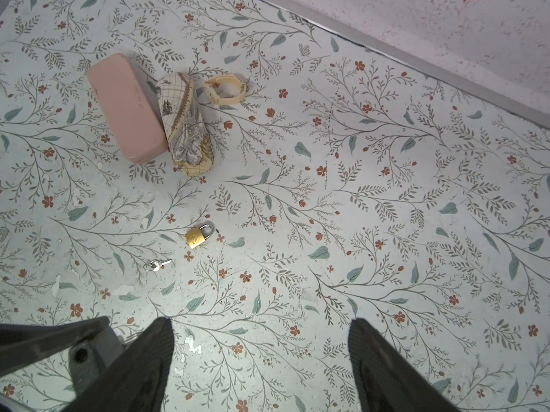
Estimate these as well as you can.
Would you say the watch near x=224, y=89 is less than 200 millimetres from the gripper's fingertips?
Nope.

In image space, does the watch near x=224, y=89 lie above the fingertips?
Yep.

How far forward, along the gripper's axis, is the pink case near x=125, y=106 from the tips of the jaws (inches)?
12.5

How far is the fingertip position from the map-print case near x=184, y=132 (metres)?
0.312

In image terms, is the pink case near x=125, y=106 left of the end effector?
Yep.

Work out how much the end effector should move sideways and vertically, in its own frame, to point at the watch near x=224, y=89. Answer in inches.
2.3 to the left, then 2.8 up

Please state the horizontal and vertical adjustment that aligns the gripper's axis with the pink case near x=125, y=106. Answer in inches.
8.1 to the left, then 1.9 up

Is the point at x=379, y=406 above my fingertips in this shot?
Nope.

